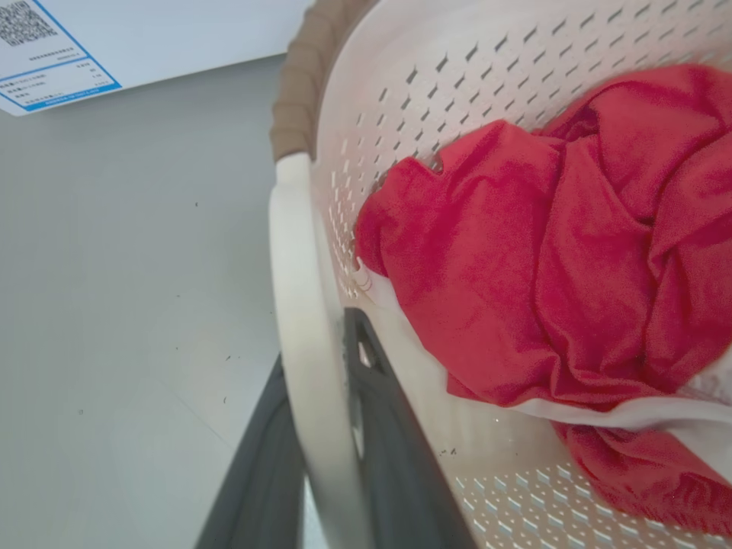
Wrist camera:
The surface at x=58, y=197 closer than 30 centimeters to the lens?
yes

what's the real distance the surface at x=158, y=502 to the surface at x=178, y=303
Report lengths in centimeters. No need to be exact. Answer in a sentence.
The surface at x=158, y=502 and the surface at x=178, y=303 are 12 centimeters apart.

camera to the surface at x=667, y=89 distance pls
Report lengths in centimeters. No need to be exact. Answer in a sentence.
The estimated depth of the surface at x=667, y=89 from the camera is 18 centimeters.

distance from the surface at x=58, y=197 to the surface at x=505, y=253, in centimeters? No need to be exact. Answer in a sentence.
The Euclidean distance from the surface at x=58, y=197 to the surface at x=505, y=253 measures 26 centimeters.

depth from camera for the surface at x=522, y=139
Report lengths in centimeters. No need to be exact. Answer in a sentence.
The surface at x=522, y=139 has a depth from the camera of 19 centimeters.

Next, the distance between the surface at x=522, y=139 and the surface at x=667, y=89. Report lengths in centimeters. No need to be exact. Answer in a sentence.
The estimated distance from the surface at x=667, y=89 to the surface at x=522, y=139 is 6 centimeters.

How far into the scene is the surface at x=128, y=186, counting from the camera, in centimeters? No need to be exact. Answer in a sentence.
From the lens, the surface at x=128, y=186 is about 22 centimeters away.

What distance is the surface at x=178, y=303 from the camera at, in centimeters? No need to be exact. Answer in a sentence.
The estimated depth of the surface at x=178, y=303 from the camera is 22 centimeters.

